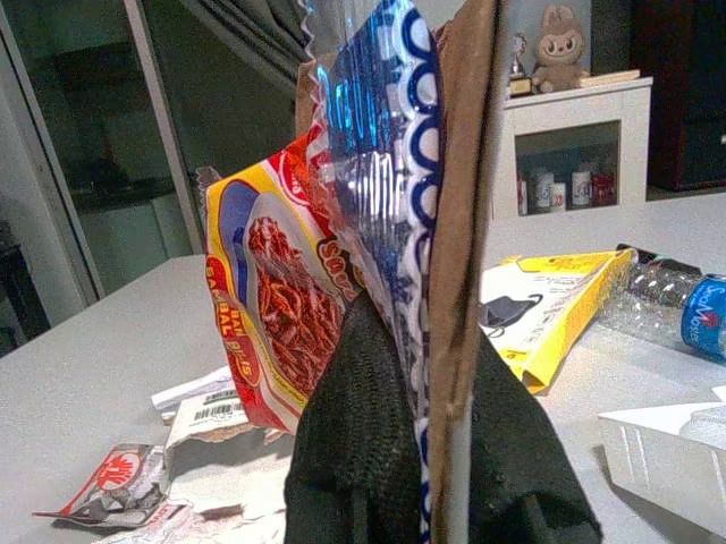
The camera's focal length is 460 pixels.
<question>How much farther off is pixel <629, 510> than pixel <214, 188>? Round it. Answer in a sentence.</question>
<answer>It's 6 centimeters deeper.</answer>
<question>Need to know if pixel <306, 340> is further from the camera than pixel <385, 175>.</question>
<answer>yep</answer>
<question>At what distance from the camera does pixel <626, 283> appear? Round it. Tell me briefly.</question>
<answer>36 centimeters or so.</answer>
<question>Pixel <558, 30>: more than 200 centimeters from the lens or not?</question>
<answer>nope</answer>
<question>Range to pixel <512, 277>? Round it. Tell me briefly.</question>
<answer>Approximately 42 centimeters.</answer>
